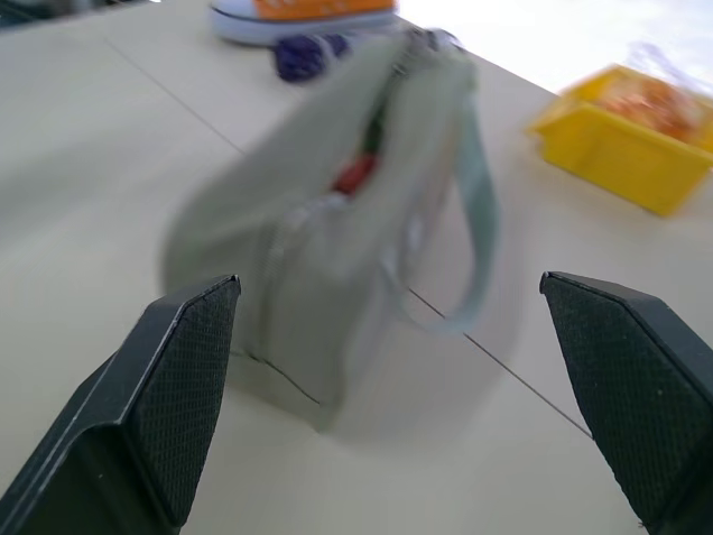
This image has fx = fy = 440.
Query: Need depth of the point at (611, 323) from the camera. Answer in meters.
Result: 0.076
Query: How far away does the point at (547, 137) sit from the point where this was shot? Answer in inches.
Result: 18.3
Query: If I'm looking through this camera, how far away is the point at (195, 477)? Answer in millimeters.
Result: 75
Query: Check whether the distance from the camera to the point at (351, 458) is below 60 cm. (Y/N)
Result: Y.
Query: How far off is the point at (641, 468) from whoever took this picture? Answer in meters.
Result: 0.069
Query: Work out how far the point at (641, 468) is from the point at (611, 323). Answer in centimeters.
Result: 2.3
